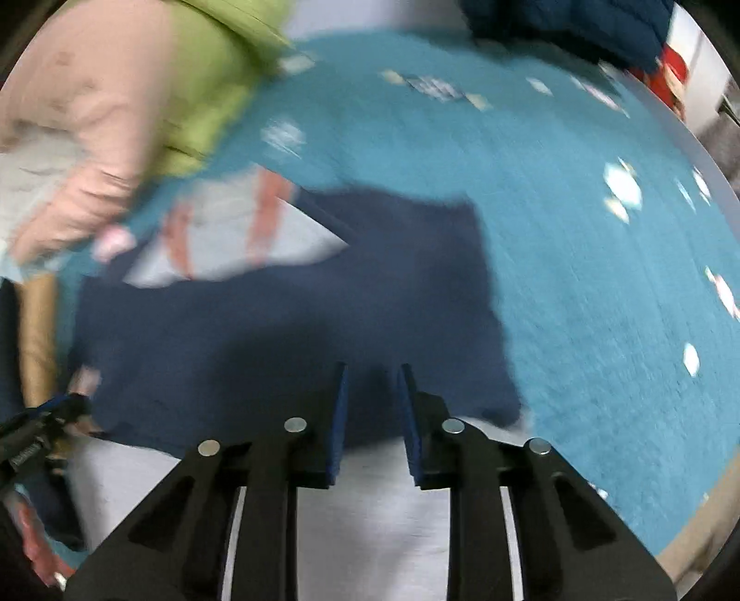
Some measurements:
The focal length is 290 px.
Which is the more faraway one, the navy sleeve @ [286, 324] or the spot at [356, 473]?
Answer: The navy sleeve @ [286, 324] is deeper.
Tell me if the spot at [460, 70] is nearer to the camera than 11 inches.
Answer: no
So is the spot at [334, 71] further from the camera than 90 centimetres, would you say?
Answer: no
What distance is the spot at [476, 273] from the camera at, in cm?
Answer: The depth is 21.2 centimetres.
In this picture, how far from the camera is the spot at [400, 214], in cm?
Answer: Roughly 24.0 centimetres from the viewpoint.
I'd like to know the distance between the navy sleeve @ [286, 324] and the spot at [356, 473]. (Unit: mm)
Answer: Straight line: 117 millimetres.
